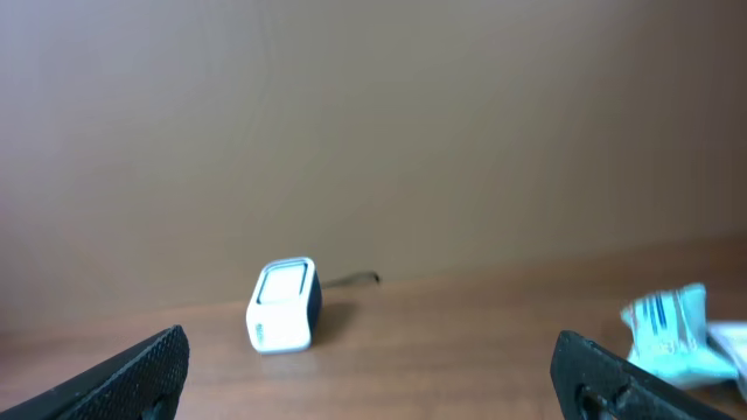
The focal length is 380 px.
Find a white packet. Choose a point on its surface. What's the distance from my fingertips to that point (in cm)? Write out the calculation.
Where the fingertips would meet: at (369, 347), depth ≈ 9.5 cm
White packet: at (672, 354), depth ≈ 32.0 cm
Forward = object depth − fingertip depth = 32.0 − 9.5 = 22.5 cm
Right of the fingertips ≈ 25.9 cm
Down from the fingertips ≈ 9.0 cm
Total distance = √(forward² + right² + down²) = √(22.5² + 25.9² + 9.0²) = 35.5 cm
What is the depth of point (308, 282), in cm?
54.6
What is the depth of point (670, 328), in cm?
34.0
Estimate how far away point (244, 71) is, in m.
0.59
